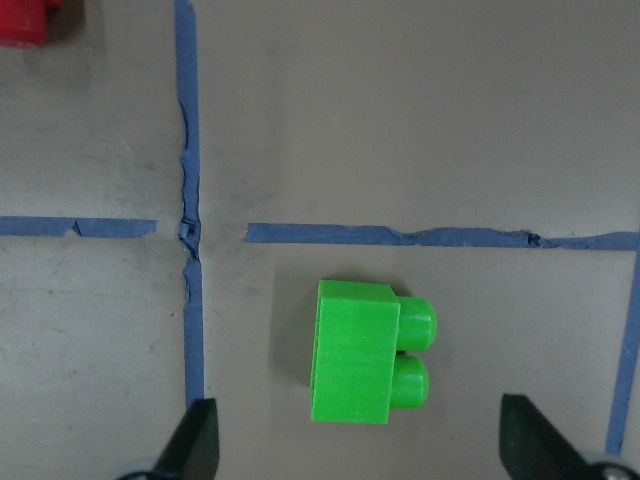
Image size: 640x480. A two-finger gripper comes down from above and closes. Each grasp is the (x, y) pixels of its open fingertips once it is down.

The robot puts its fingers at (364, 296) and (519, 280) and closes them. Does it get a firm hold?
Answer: No

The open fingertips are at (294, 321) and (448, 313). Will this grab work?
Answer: Yes

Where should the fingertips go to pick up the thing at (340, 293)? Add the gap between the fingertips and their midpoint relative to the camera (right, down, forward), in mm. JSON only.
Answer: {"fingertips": [[293, 337], [445, 347]], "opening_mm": 80, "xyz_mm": [25, 54, 244]}

